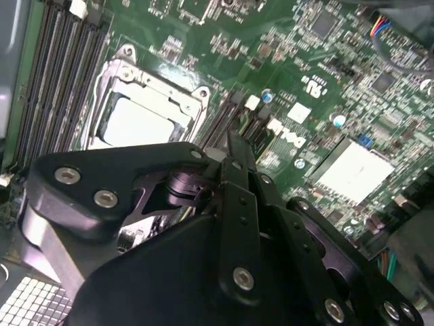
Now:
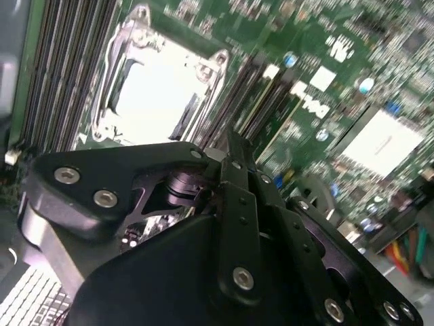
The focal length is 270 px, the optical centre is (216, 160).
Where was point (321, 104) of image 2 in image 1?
[297, 136]
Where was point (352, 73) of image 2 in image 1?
[327, 108]
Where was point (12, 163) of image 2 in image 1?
[5, 185]
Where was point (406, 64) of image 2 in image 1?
[376, 101]
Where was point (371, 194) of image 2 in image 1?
[348, 217]
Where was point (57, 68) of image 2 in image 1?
[49, 98]
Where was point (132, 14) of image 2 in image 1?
[119, 53]
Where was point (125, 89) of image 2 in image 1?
[113, 119]
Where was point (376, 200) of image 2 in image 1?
[352, 222]
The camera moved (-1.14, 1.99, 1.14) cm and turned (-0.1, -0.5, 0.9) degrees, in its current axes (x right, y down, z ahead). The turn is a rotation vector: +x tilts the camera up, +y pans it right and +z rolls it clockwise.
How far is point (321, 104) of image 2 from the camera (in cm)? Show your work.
In image 1: (297, 136)
Lens distortion: small
With the camera's turn undone = (297, 136) rotated by (0.1, 0.5, -0.9) degrees = (299, 134)
Disparity in y = 134 - 104 = 30 px
Pixels from centre = 134 - 160 = -26 px
Depth = (focal length · move down - pixels from centre · move ahead) / disparity = (270 · 1.99 - (-26) · 1.14) / 30 = (537.3 - (-29.64)) / 30 = 566.94 / 30 = 18.9 cm
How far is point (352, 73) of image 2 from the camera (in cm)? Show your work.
In image 1: (327, 108)
Lens distortion: small
With the camera's turn undone = (327, 108) rotated by (0.1, 0.5, -0.9) degrees = (329, 106)
Disparity in y = 106 - 73 = 33 px
Pixels from centre = 106 - 160 = -54 px
Depth = (focal length · move down - pixels from centre · move ahead) / disparity = (270 · 1.99 - (-54) · 1.14) / 33 = (537.3 - (-61.56)) / 33 = 598.86 / 33 = 18.1 cm
